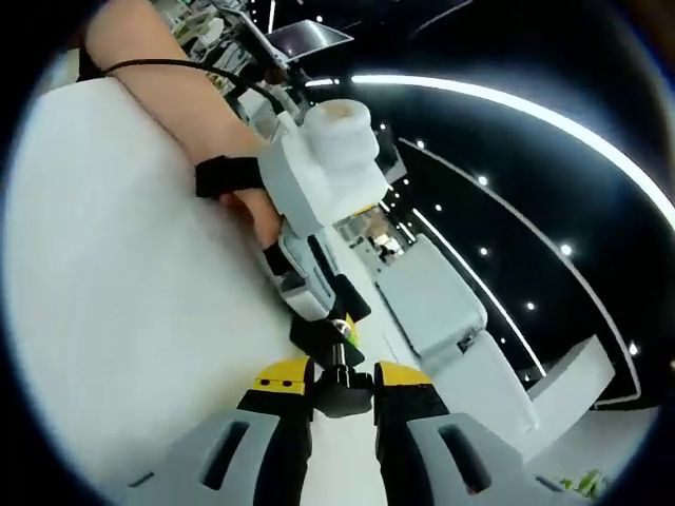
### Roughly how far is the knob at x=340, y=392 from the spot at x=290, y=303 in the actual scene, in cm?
7.7

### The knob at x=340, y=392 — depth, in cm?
9.1

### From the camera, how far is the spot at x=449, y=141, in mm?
3107

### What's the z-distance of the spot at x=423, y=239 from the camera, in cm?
86.3

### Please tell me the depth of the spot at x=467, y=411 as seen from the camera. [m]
0.475

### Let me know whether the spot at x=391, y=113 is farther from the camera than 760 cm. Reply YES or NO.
NO

